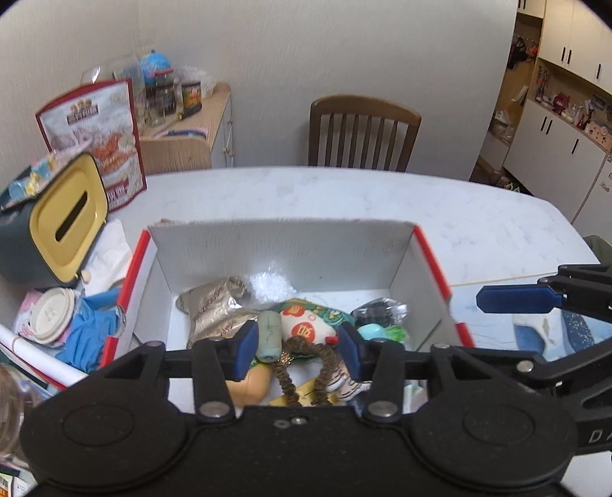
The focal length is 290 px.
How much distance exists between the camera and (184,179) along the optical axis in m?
0.502

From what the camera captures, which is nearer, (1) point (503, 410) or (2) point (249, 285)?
(1) point (503, 410)

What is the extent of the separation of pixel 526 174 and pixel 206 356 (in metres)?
2.879

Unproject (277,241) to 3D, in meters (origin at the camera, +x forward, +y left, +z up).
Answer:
(0.281, 0.022, 0.020)

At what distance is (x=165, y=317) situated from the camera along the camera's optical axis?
28.4cm

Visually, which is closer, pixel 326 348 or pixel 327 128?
pixel 326 348

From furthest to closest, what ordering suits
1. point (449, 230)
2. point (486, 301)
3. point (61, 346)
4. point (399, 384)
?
point (449, 230), point (61, 346), point (486, 301), point (399, 384)

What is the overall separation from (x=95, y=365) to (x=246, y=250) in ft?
0.696

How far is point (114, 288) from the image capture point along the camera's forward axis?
31.5 centimetres

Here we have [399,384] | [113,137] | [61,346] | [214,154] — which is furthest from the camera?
[214,154]

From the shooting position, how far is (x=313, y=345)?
0.801ft

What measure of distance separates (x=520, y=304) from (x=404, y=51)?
3.866 feet

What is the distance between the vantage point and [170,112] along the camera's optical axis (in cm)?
70.4

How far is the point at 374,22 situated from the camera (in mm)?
773

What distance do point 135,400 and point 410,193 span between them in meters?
0.559

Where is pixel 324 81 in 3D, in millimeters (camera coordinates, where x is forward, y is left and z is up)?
(948, -93, 698)

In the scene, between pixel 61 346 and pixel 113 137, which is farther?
pixel 113 137

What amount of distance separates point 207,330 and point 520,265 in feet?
1.694

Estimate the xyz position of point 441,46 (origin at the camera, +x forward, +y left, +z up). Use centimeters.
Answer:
(83.4, -59.8, 90.7)

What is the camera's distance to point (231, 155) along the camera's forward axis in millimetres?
1024

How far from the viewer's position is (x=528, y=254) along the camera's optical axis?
0.433 meters

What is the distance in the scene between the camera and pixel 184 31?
0.709 metres

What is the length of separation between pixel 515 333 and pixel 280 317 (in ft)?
1.089
